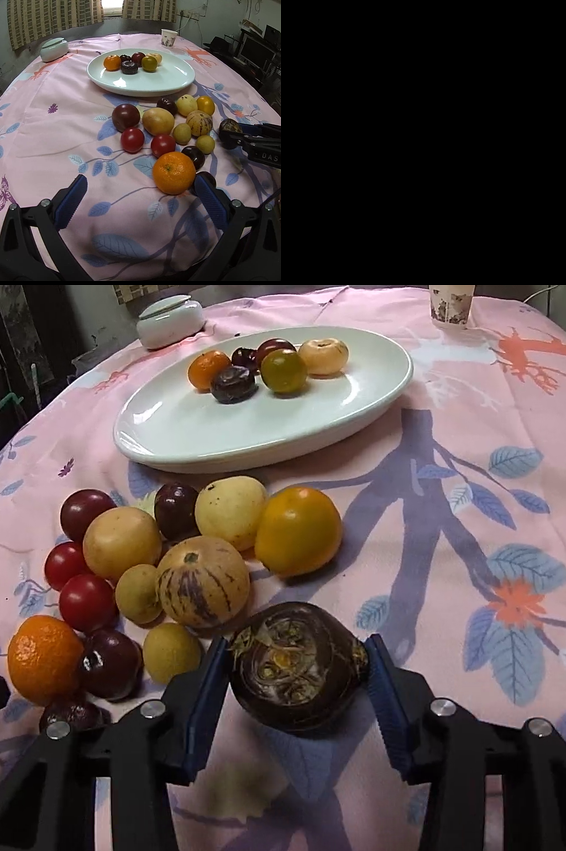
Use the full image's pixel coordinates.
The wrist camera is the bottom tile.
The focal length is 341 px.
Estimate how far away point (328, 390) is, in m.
0.26
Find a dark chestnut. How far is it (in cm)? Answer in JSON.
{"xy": [298, 667], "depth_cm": 10.0}
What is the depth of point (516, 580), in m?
0.13
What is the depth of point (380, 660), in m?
0.10
